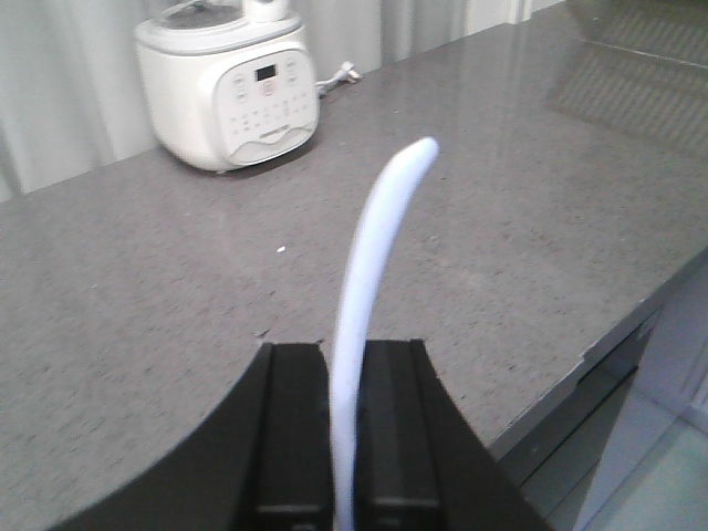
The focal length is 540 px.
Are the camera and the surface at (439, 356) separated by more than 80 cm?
no
